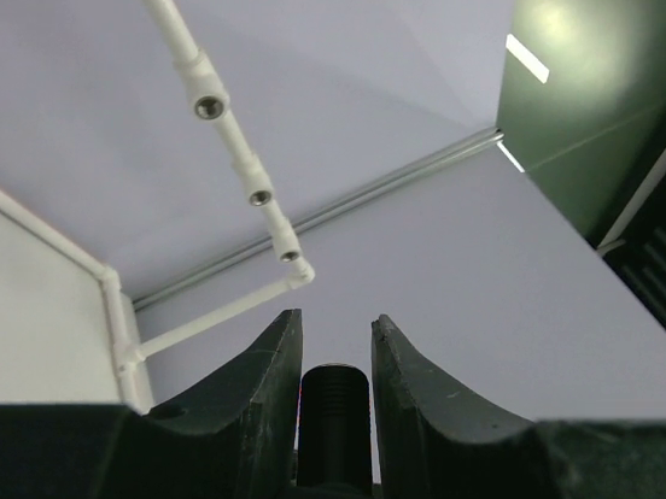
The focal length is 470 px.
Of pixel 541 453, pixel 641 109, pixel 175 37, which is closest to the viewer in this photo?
pixel 541 453

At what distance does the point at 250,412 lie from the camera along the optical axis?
2.90 inches

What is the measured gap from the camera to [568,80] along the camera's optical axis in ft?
4.565

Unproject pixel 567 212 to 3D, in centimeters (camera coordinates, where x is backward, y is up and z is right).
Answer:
(-210.8, 16.4, 104.9)

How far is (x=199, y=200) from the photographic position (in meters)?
0.926

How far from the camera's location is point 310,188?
1038 millimetres

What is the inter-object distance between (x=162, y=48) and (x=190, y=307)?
0.590 metres

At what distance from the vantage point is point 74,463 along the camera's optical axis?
0.031m

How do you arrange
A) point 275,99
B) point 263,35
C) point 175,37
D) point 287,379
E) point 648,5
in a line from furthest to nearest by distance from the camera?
point 648,5 > point 275,99 > point 263,35 > point 175,37 > point 287,379

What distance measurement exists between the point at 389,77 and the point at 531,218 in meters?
0.427

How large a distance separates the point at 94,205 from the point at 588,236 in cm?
237.9

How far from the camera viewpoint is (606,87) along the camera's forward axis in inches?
58.13

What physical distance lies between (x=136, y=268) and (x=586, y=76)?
1360mm

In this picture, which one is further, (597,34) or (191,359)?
(597,34)

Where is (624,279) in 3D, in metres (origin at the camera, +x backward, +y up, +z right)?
(-2.600, -0.165, 1.620)

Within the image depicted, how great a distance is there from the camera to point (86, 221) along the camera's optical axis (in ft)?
2.810

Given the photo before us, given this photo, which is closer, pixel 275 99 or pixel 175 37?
pixel 175 37

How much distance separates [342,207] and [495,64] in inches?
17.13

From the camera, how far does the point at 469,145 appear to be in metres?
1.102

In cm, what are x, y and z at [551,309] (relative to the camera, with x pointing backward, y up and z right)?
(-90.5, -11.6, 42.3)

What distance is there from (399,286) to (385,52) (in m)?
0.456

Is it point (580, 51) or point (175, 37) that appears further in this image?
point (580, 51)

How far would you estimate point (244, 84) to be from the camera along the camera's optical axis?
2.515ft
